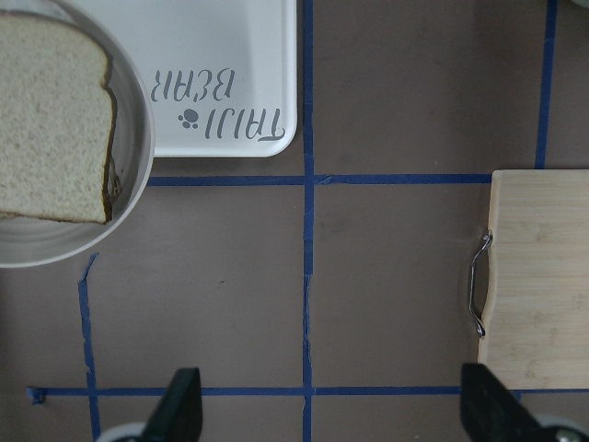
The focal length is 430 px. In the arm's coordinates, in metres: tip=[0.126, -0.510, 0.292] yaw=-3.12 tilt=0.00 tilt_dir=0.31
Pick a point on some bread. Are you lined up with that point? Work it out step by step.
Bread: at (58, 105)
Where the gripper would land: (309, 244)
Error right in the picture: about -0.152 m
Error up in the picture: about 0.120 m
Picture right, in the arm's axes = (cos(yaw), sin(yaw)) = (cos(-3.12), sin(-3.12)) = (-1.000, -0.022)
Picture up, in the arm's axes = (-sin(yaw), cos(yaw)) = (0.022, -1.000)
Move = error right * picture right + error up * picture up = -0.152 * (-1.000, -0.022) + 0.120 * (0.022, -1.000) = (0.155, -0.117) m
New position = tip + move = (0.126, -0.510) + (0.155, -0.117) = (0.281, -0.627) m
Distance to move = sqrt(0.155^2 + (-0.117)^2) = 0.194 m
Lined up (within 0.02 m)? 0.194 >= 0.02, so no
